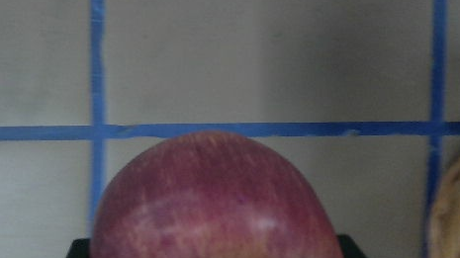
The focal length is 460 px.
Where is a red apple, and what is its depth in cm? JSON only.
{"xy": [214, 234], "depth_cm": 12.5}
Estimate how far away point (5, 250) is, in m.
0.322
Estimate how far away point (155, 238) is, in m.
0.127
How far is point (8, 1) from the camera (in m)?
0.312
